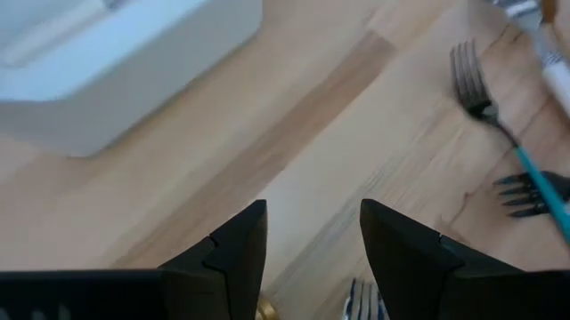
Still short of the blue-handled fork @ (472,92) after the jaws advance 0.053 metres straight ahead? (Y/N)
Y
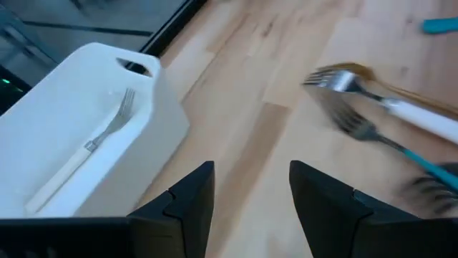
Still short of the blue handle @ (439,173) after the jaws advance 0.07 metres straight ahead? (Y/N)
N
